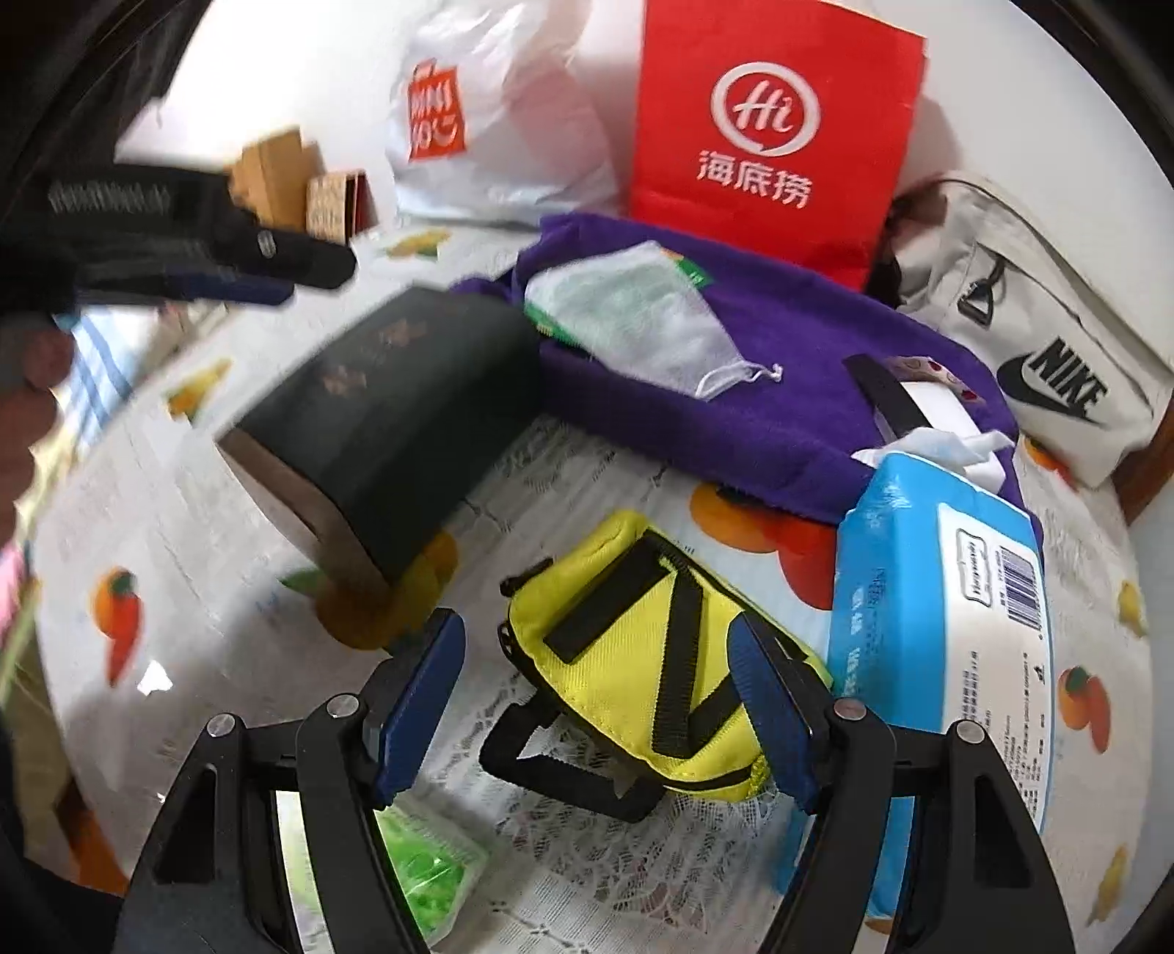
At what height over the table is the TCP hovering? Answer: I'd estimate 29 mm.
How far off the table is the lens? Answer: It's 154 mm up.
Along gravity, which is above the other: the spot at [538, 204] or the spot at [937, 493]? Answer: It's the spot at [937, 493].
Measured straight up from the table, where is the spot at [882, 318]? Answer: It's 29 mm up.
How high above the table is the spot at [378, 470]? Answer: It's 53 mm up.
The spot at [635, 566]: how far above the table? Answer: Its height is 24 mm.
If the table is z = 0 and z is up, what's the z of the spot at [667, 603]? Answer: Its height is 21 mm.
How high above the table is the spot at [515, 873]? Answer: Its height is 0 mm.
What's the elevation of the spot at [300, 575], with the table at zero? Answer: Its height is 0 mm.
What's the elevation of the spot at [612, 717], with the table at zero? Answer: It's 23 mm up.
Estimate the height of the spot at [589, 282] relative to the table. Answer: Its height is 44 mm.
